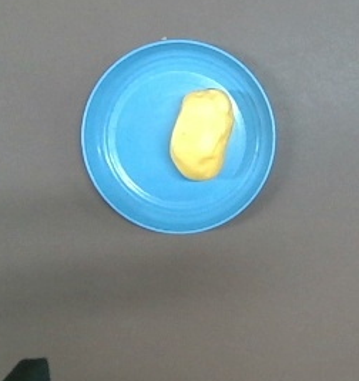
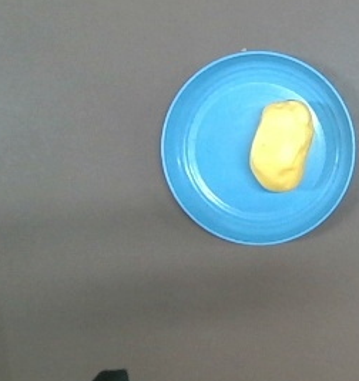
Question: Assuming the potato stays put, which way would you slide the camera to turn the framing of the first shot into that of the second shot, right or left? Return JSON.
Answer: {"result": "left"}

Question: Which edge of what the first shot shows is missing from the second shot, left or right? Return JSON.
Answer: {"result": "right"}

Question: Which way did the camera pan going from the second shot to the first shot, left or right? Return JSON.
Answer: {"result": "right"}

